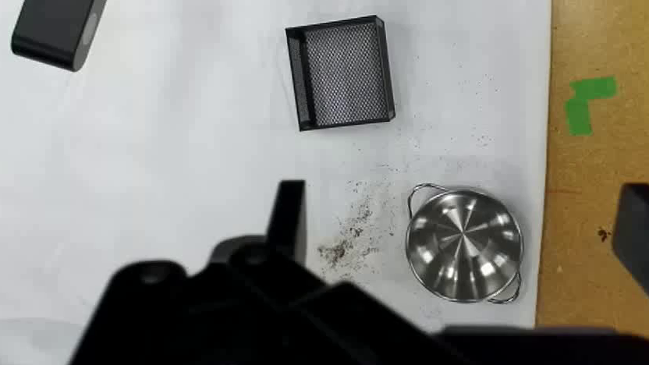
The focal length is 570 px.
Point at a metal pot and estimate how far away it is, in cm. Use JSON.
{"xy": [463, 246], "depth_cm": 62.5}
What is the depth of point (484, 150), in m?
0.637
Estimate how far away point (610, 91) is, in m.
0.610
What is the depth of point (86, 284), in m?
0.734
